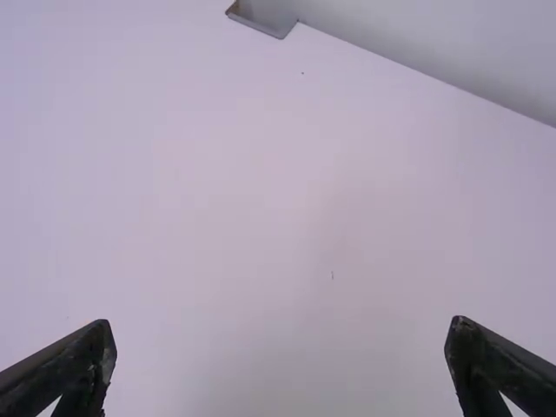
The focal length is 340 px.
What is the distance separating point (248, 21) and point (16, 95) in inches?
8.09

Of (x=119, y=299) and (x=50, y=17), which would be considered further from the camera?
(x=50, y=17)

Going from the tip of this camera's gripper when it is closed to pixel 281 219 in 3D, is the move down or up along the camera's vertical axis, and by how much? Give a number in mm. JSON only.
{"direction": "up", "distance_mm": 30}

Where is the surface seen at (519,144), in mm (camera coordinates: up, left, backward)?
(55, -195, -273)

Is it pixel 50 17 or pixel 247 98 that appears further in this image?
pixel 50 17

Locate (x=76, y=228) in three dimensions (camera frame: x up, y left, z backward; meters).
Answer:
(-0.011, 0.134, -0.223)

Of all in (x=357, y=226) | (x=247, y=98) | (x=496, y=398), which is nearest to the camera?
(x=496, y=398)

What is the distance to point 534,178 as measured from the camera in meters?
0.260

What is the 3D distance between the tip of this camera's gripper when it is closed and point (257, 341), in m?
0.113

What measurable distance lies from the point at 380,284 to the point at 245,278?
0.282ft

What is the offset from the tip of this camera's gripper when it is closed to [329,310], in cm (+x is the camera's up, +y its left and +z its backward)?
(-2.5, -3.0, -11.4)

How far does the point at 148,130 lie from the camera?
0.259 metres

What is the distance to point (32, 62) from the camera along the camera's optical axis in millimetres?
283

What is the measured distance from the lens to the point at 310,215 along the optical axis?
23.6 cm

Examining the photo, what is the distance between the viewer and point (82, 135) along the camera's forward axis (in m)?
0.254

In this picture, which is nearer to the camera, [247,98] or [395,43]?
[247,98]

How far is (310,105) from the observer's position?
0.279 meters

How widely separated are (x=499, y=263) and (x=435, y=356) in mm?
80

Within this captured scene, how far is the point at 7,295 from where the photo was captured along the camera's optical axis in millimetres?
203

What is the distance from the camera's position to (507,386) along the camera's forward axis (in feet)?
0.229

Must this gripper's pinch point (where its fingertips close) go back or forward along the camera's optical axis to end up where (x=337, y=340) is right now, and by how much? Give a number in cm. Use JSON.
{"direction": "forward", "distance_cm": 10.7}

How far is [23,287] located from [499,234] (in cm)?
31.4

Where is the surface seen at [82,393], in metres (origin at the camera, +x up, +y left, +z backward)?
(-0.044, 0.048, -0.082)

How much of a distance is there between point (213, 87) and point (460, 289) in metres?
0.239

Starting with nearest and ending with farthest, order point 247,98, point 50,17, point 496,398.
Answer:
point 496,398
point 247,98
point 50,17

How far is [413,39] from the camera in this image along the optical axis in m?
0.308

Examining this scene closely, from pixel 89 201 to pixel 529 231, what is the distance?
0.308 meters
